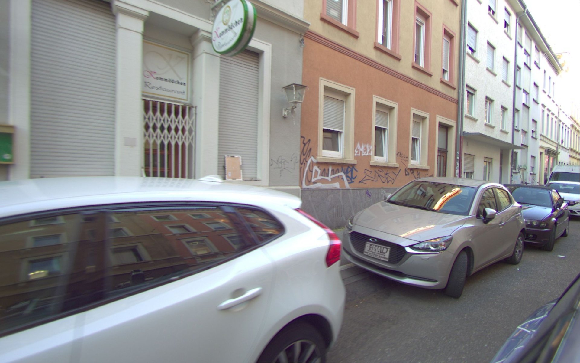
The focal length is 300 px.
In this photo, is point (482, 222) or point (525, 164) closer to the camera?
point (482, 222)

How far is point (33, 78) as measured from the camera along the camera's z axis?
3.98m

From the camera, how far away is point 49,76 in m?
4.09

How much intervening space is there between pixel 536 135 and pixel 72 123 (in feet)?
93.8

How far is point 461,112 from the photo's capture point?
494 inches

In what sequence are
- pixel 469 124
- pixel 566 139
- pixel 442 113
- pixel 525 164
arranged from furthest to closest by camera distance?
pixel 566 139 → pixel 525 164 → pixel 469 124 → pixel 442 113

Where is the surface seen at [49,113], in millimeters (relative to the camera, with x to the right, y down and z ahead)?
(-3235, -848, 4090)

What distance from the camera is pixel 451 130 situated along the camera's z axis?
41.4ft

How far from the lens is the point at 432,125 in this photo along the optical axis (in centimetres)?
1110

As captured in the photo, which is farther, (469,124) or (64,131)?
(469,124)

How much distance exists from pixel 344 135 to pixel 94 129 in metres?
5.80

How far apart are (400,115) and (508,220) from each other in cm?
552

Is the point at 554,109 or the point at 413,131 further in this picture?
the point at 554,109

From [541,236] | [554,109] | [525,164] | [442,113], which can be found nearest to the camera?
[541,236]

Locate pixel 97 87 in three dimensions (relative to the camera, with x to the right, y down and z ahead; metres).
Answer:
(-2.80, -1.30, 4.45)

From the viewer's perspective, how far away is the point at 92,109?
4.40 meters

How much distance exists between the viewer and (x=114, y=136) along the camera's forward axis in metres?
4.61

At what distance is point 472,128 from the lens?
544 inches

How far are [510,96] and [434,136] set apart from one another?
10.6 m

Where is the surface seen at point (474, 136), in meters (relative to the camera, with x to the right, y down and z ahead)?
(8.78, -1.85, 13.96)

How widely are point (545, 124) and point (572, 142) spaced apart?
1676cm

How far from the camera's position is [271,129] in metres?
6.34

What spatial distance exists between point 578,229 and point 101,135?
502 inches
